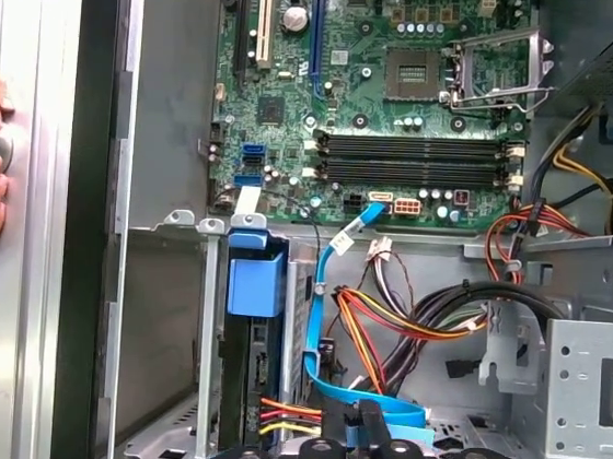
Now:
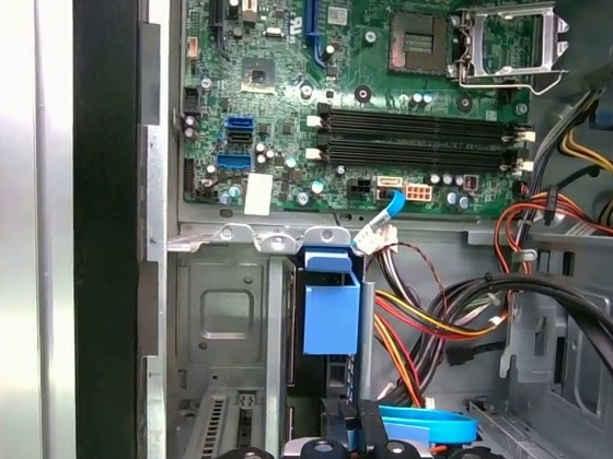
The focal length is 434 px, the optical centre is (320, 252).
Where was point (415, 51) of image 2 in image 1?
[408, 82]
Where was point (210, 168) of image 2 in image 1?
[227, 186]
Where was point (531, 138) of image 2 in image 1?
[520, 153]
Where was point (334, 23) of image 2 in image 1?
[336, 64]
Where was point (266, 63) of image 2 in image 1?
[278, 100]
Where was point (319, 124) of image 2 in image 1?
[314, 147]
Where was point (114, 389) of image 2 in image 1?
[83, 322]
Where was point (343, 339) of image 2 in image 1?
[260, 304]
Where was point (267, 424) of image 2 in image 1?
[201, 371]
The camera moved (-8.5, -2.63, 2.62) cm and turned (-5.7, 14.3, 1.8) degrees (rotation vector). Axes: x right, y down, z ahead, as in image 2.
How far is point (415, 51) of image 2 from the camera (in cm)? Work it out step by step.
In image 1: (408, 82)
Lens distortion: small
Corrected for the turn = (408, 82) rotated by (5.7, -14.3, -1.8) degrees = (294, 32)
Parallax in x = 294 - 415 = -121 px
Pixels from centre = 294 - 320 = -26 px
Depth = (focal length · move right - pixels from centre · move ahead) / parallax = (434 · (-8.5) - (-26) · 2.62) / (-121) = (-3689 - (-68.12)) / (-121) = -3620.88 / (-121) = 29.9 cm
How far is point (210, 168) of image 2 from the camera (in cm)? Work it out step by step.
In image 1: (227, 186)
Lens distortion: small
Corrected for the turn = (227, 186) rotated by (5.7, -14.3, -1.8) degrees = (98, 138)
Parallax in x = 98 - 210 = -112 px
Pixels from centre = 98 - 320 = -222 px
Depth = (focal length · move right - pixels from centre · move ahead) / parallax = (434 · (-8.5) - (-222) · 2.62) / (-112) = (-3689 - (-581.64)) / (-112) = -3107.36 / (-112) = 27.7 cm
